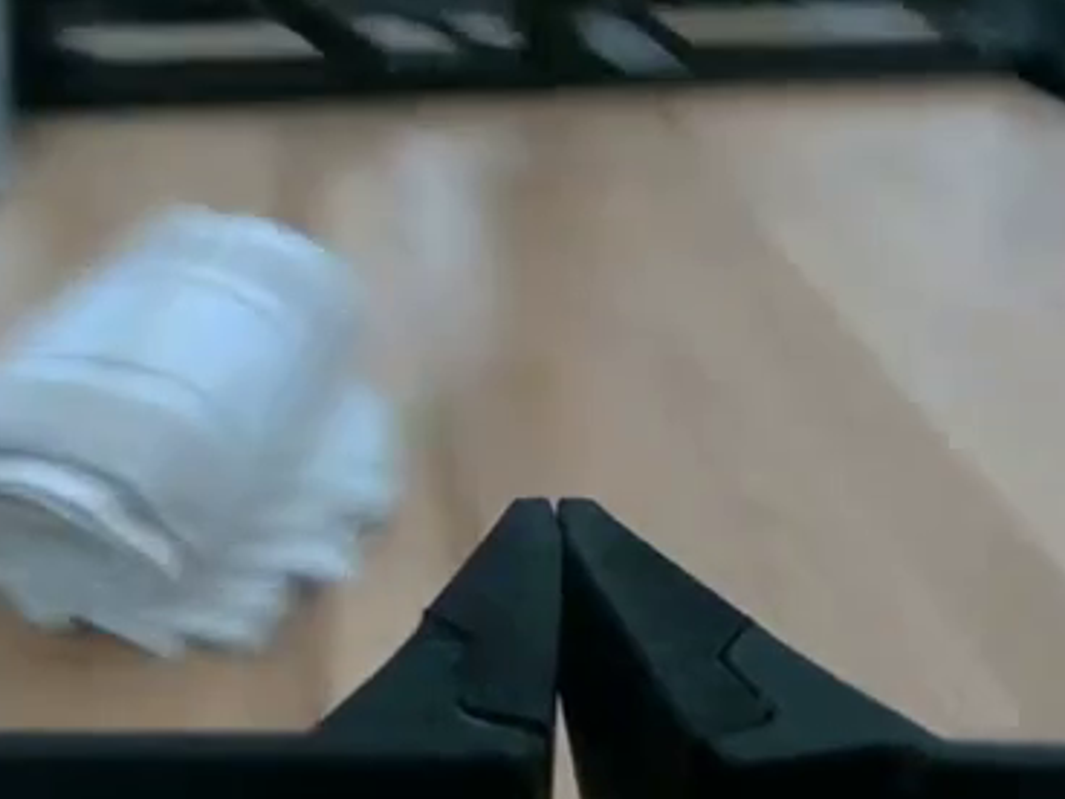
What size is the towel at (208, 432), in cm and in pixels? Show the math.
Actual size ~ 14.1 cm
Endpoints: (6, 594), (357, 315)
Size in the image = sqrt((357 - 6)**2 + (594 - 315)**2) = 448 px
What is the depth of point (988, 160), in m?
0.57
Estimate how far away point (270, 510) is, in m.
0.30
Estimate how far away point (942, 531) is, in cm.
31.4
